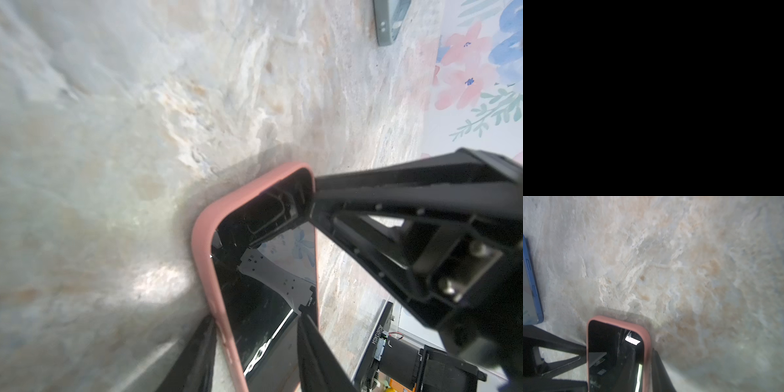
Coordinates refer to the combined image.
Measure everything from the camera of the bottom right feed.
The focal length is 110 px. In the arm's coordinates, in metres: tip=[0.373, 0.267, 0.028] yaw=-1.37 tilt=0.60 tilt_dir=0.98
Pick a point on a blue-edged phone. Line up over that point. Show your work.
Blue-edged phone: pixel (531, 281)
Spot straight below the gripper: (642, 357)
Offset right in the image ≈ -0.204 m
Offset up in the image ≈ 0.067 m
Image right, in the arm's axes = (cos(yaw), sin(yaw)) = (cos(-1.37), sin(-1.37)) = (0.199, -0.980)
Image up, in the arm's axes = (-sin(yaw), cos(yaw)) = (0.980, 0.199)
Move = offset right · image right + offset up · image up = -0.204 · (0.199, -0.980) + 0.067 · (0.980, 0.199) = (0.025, 0.213) m
New position = tip + move = (0.373, 0.267) + (0.025, 0.213) = (0.398, 0.480) m
Length of the move = √(0.025² + 0.213²) = 0.214 m
Lined up before moving (within 0.02 m)? 0.214 ≥ 0.02, so no
